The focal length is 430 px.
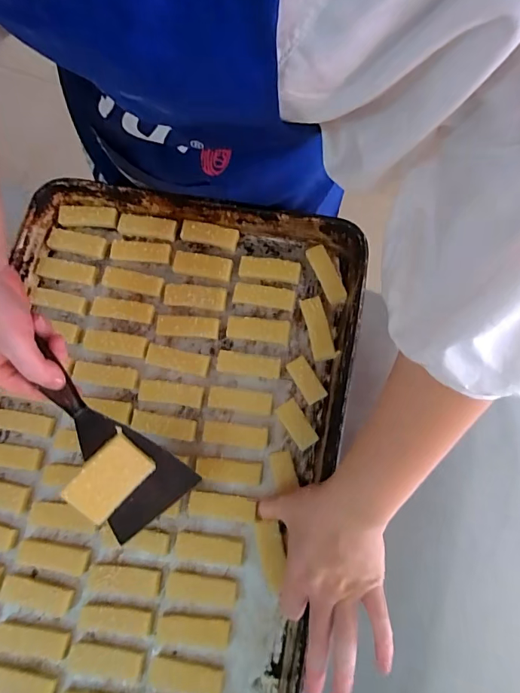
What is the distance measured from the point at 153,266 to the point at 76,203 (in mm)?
131

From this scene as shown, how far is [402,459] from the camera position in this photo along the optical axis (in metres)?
0.328

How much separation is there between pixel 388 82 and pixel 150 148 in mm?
270

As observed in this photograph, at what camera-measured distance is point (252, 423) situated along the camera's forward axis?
18.84 inches

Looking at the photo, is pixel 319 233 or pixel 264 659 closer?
pixel 264 659

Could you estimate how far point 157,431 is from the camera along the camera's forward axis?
0.473 m

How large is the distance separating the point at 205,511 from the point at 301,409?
5.82 inches

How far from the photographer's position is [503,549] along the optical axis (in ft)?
1.502

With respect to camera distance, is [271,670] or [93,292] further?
[93,292]

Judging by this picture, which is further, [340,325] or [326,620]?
[340,325]

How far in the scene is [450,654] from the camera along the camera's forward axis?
433mm

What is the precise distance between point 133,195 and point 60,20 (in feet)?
1.102

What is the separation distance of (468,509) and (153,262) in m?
0.457

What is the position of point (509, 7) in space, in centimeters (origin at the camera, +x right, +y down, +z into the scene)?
(8.5, -11.6, 14.7)

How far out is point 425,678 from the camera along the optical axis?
42.6cm

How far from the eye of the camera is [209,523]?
45.9cm

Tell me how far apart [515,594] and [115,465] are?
0.427 metres

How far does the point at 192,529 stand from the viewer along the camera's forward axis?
45.7 cm

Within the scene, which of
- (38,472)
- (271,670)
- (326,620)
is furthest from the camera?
(38,472)

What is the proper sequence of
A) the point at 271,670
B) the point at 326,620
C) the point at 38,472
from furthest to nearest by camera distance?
1. the point at 38,472
2. the point at 271,670
3. the point at 326,620

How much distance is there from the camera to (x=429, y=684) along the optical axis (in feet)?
1.392

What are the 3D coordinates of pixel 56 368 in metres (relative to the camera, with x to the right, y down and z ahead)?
(-0.174, 0.019, 0.368)

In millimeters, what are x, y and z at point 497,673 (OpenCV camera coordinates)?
(235, 325, 428)
